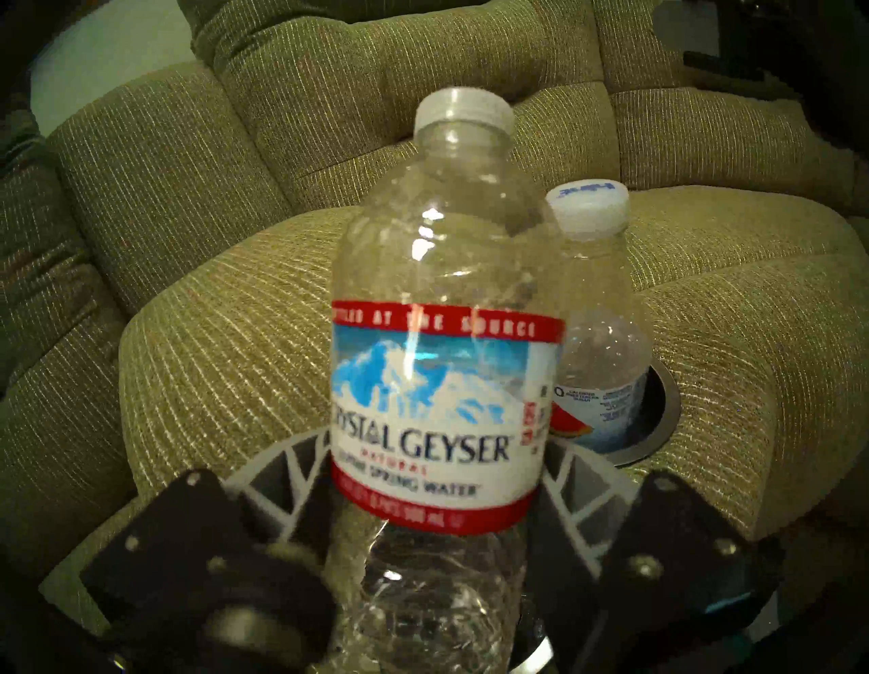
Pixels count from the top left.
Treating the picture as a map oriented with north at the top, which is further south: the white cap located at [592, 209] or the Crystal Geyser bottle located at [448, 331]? The Crystal Geyser bottle
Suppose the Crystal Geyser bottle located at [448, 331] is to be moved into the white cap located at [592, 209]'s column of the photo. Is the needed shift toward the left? No
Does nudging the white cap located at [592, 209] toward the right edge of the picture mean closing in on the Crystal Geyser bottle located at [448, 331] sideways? No
